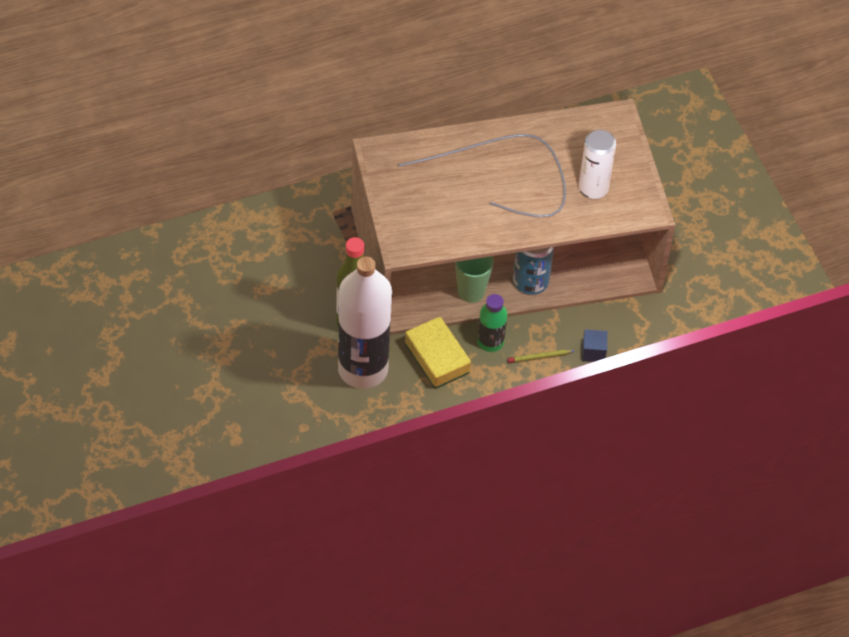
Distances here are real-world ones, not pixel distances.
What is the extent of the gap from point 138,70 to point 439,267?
4.284ft

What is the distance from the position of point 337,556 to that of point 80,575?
1.508ft

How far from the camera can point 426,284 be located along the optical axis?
4459 millimetres

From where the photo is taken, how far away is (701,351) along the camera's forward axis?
3904mm

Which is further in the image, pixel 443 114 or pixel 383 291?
pixel 443 114

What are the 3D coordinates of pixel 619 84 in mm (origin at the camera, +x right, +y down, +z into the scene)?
(434, -520, 5540)

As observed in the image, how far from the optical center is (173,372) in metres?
4.345

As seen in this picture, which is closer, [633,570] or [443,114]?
[633,570]

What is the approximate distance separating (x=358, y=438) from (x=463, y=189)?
0.730 m

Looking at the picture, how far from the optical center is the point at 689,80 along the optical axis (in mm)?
4762

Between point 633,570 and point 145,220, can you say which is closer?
point 633,570

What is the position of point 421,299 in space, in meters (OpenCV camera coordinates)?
(-0.005, -0.033, 4.439)

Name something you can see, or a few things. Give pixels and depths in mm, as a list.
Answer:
- can (597, 164): 4252 mm
- bottle (492, 324): 4324 mm

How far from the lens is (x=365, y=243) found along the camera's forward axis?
4442 millimetres

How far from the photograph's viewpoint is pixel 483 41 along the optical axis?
5.596 metres

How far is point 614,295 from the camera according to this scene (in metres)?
4.460

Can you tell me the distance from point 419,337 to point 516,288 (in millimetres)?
218

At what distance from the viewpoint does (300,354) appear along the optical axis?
437.6 cm
